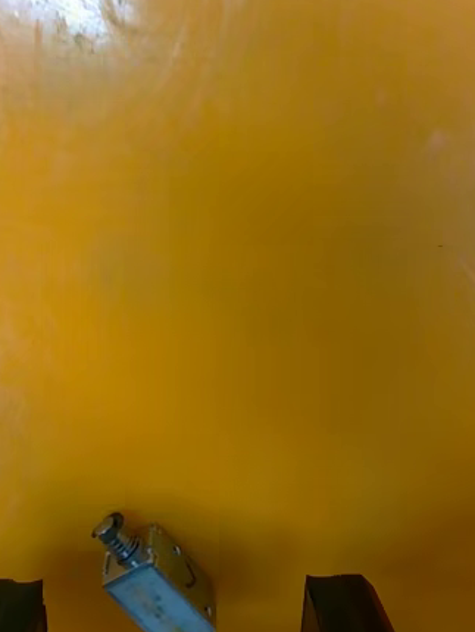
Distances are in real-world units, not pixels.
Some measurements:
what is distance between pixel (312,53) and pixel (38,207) Approximately 4.3 centimetres.
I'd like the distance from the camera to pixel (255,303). Approximately 9.1 centimetres.
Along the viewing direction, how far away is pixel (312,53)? Approximately 7.9 centimetres.
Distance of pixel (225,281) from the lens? Approximately 8.9 centimetres.
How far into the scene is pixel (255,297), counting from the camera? Approximately 9.0 centimetres.
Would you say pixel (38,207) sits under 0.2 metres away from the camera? Yep.
